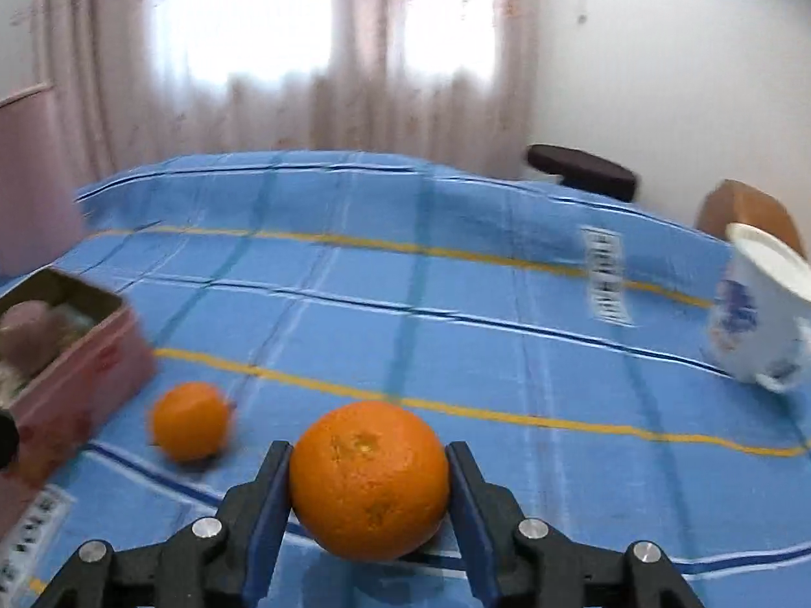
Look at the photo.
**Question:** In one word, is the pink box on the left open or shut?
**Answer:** Open

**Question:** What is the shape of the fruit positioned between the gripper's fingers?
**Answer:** Round, nearly spherical

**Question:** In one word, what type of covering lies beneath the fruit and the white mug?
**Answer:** Cloth

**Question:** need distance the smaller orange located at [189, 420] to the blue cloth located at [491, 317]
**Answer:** 0.194 m

